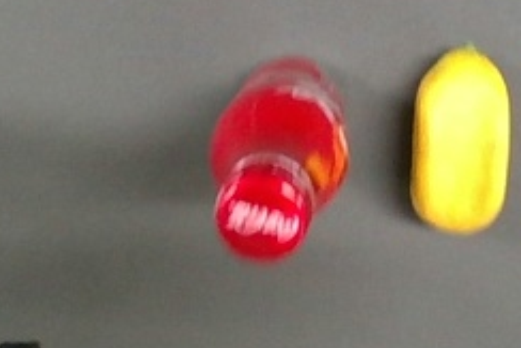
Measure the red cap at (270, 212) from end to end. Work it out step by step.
True span ~ 2.7 cm
Edges: (216, 212), (310, 212)
Span in pixels = 310 - 216 = 94 px
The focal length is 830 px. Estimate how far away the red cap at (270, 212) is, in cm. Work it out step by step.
Depth = focal length * true span / span in pixels = 830 * 2.7 / 94 = 23.8 cm
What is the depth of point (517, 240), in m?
0.422
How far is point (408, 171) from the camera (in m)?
0.416
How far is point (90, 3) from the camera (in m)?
0.405
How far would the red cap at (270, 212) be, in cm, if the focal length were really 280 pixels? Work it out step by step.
Depth = focal length * true span / span in pixels = 280 * 2.7 / 94 = 8.0 cm
